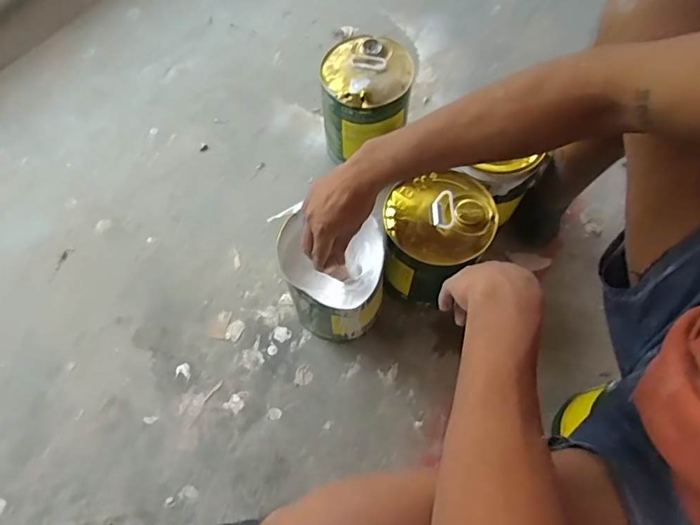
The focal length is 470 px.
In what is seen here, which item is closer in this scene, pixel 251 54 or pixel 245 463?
pixel 245 463

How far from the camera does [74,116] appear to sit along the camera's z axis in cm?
103.7

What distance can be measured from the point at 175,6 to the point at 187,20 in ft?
0.22

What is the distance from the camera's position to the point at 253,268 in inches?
35.05

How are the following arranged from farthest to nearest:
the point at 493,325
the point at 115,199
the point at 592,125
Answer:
the point at 115,199 > the point at 592,125 > the point at 493,325

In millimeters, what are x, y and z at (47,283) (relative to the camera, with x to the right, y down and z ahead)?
(-589, 42, 890)

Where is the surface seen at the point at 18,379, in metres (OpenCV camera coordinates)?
(-0.591, 0.208, 0.816)

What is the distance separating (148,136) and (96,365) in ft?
1.67

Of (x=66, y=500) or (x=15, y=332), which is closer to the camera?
(x=66, y=500)

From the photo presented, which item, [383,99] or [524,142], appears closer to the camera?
[524,142]

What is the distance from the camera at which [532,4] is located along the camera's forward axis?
3.627 ft

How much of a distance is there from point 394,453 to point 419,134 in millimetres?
508

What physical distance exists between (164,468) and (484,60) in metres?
1.08

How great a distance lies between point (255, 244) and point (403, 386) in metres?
0.39

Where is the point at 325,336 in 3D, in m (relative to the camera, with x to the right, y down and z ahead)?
(-0.045, 0.131, 0.825)

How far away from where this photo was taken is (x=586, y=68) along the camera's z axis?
0.40 metres

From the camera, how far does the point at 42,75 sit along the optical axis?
110.8cm

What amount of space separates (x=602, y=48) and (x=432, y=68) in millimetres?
756

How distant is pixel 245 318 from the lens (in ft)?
2.78

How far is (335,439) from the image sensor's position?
75.5cm

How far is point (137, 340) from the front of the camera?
845 mm

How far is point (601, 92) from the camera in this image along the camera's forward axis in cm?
39.6

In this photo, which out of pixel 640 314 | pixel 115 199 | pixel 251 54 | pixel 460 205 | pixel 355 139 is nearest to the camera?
pixel 640 314
